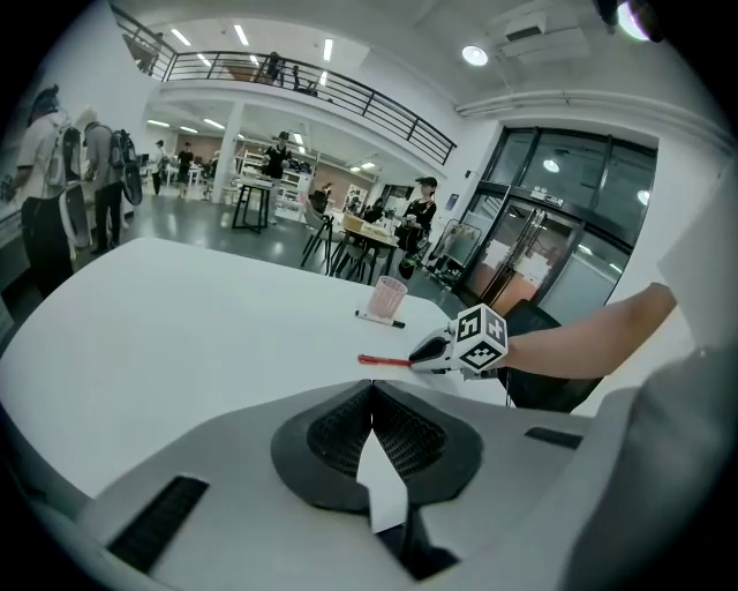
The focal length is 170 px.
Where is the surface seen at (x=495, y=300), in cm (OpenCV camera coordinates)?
(246.0, 13.7, 300.5)

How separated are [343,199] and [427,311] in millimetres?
6103

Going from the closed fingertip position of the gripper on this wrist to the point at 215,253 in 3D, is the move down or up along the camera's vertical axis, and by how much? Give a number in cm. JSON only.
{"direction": "up", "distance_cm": 17.4}

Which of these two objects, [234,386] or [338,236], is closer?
[234,386]

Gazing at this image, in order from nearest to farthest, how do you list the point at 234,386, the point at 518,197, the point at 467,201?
the point at 234,386 → the point at 518,197 → the point at 467,201

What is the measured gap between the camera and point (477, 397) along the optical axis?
1.171ft

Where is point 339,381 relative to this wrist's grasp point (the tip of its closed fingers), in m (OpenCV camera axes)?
(-0.060, 0.097, 0.168)

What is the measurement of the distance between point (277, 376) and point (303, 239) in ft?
10.413

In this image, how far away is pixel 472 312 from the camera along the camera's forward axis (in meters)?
0.275

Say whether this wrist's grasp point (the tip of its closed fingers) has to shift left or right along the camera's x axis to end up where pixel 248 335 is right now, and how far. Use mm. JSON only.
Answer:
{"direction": "left", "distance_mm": 227}

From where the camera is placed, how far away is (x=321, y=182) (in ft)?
17.244

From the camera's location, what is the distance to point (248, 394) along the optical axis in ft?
0.641

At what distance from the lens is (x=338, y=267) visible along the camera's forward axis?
7.709ft

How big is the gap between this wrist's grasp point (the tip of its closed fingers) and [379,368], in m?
0.248

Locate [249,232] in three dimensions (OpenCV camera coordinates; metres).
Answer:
(-1.927, -0.980, 2.381)

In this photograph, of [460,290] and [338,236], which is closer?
[338,236]

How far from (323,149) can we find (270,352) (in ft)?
22.383

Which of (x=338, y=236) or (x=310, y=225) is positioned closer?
(x=310, y=225)

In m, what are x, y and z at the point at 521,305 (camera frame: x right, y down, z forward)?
(0.843, 0.064, 0.791)

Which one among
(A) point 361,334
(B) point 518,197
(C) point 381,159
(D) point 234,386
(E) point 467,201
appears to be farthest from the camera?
(C) point 381,159

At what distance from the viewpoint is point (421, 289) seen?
332.4 cm

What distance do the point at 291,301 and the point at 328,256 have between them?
1849 millimetres

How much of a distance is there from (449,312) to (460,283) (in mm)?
1218

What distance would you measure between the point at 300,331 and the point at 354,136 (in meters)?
4.950

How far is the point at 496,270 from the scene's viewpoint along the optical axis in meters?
3.053

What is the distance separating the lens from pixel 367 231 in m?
1.645

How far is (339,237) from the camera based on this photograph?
2229 mm
